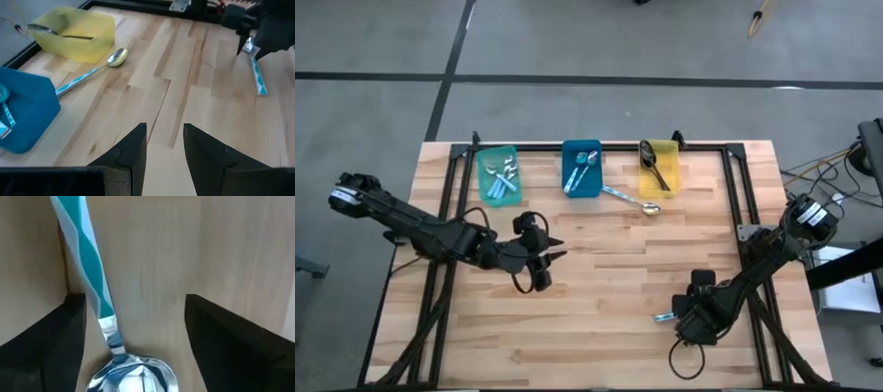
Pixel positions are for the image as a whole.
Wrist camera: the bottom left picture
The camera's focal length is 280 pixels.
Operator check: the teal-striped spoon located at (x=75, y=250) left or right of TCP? left
